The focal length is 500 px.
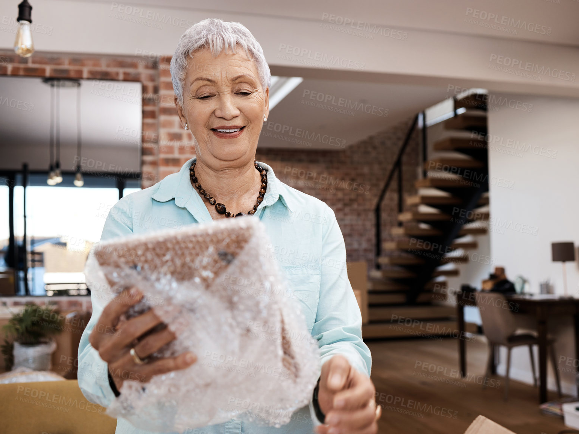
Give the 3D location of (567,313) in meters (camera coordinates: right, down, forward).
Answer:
(2.55, 0.88, 4.64)

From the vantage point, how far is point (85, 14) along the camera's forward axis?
318 centimetres

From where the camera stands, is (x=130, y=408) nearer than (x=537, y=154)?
Yes

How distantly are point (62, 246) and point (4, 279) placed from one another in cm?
41

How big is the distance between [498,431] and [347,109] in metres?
5.45

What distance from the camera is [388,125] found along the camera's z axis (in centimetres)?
715

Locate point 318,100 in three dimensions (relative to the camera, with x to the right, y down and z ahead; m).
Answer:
(0.34, -1.37, 5.94)

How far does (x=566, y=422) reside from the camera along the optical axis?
3908 mm

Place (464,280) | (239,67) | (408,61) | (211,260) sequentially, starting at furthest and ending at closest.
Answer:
(464,280) → (408,61) → (239,67) → (211,260)

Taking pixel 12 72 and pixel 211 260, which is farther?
pixel 12 72

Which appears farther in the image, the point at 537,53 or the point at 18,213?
the point at 537,53

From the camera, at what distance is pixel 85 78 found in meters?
3.25

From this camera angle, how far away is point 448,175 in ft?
26.5

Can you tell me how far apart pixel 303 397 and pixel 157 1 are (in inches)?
125

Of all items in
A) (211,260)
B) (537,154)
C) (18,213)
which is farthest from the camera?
(537,154)

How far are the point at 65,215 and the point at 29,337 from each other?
2.77 feet

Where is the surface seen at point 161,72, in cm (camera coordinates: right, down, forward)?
(-82, -93, 321)

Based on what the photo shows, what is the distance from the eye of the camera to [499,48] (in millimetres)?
4009

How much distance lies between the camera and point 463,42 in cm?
393

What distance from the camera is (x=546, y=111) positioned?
16.8 ft

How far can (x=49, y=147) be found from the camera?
3.27m

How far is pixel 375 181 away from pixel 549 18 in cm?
607

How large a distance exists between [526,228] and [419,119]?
17.1 feet
